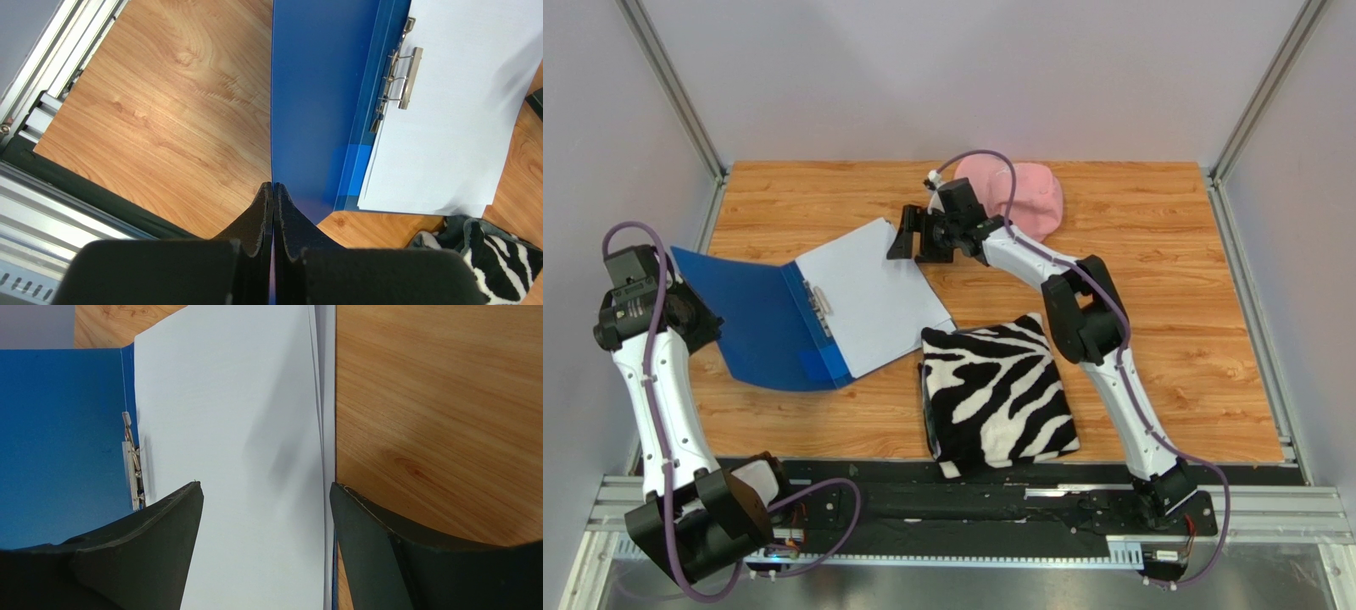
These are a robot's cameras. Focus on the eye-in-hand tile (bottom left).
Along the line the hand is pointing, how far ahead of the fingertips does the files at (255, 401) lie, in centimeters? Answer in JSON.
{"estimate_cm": 6.3}

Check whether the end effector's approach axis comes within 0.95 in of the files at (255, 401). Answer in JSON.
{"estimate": true}

